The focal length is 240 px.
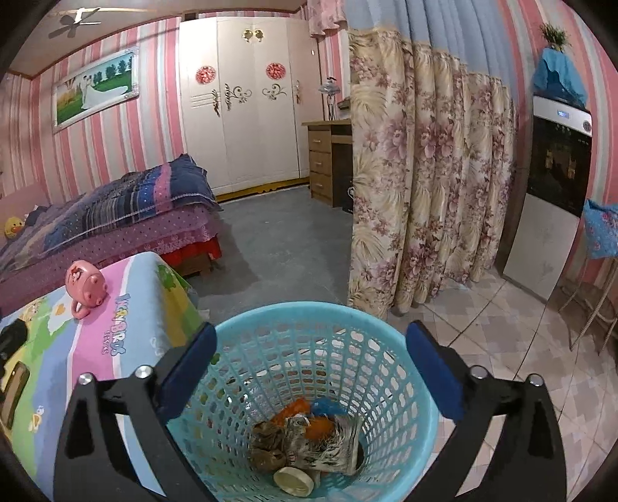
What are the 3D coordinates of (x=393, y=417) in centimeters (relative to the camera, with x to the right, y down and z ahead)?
(9.6, 18.8, 21.4)

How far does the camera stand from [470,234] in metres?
0.812

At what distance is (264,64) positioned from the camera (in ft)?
6.234

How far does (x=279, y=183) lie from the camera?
2.603 m

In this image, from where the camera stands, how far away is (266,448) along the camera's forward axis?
27.1 cm

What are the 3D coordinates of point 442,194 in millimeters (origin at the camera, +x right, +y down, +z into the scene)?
(408, -181, 633)

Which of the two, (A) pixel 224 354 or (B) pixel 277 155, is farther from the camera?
(B) pixel 277 155

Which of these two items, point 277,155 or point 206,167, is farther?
point 277,155

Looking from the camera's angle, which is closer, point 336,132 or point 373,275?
point 373,275

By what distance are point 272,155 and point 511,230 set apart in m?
2.310

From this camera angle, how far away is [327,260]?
4.277ft

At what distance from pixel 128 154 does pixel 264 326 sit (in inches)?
120.14

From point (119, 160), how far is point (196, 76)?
1.388 m

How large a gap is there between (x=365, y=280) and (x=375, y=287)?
40 mm

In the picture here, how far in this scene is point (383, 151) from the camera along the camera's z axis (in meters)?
0.515

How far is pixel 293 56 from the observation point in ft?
6.508

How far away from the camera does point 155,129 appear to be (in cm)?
211.9

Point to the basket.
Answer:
(402,348)
